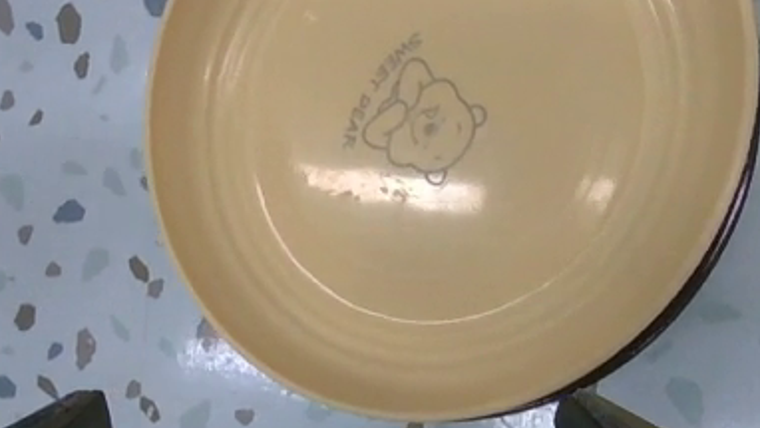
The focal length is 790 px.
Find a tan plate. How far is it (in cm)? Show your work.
Location: (454, 98)
Opposite edges: (150, 120), (753, 120)
Span in the image = 753 - 150 = 603 px
Physical span ≈ 19.7 cm
Depth = focal length × physical span / span in the image = 790 × 19.7 / 603 = 25.8 cm
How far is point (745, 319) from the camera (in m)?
0.274
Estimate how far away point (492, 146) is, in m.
0.255
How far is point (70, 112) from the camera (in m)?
0.373
